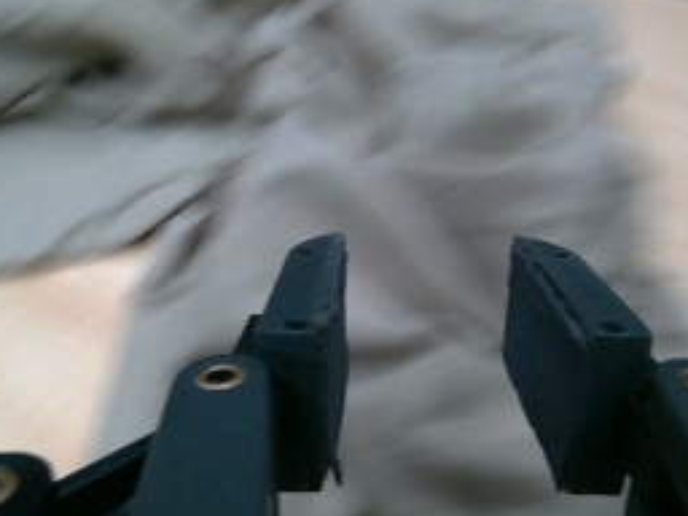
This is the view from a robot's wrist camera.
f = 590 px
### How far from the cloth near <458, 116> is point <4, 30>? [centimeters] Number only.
22.3

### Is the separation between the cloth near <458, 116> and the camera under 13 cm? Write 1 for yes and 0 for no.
0

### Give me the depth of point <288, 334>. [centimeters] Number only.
7.5

